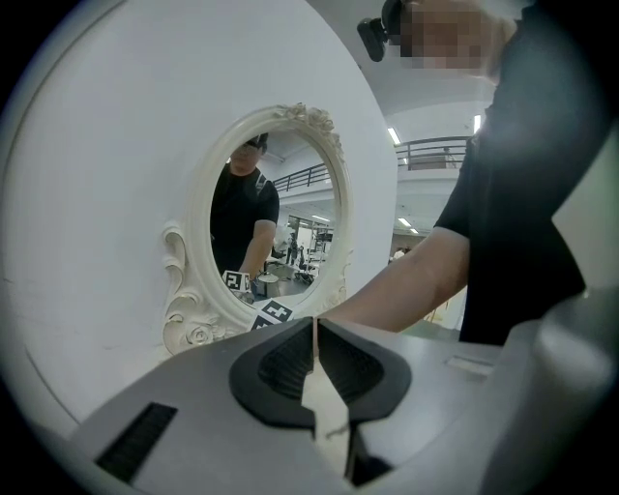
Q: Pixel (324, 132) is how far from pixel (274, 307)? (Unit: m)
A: 0.521 m
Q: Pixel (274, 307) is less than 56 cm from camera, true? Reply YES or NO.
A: YES
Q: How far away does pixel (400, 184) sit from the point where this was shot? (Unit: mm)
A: 2674 mm
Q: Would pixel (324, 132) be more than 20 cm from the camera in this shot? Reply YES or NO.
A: YES
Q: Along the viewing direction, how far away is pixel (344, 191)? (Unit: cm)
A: 54.3 cm
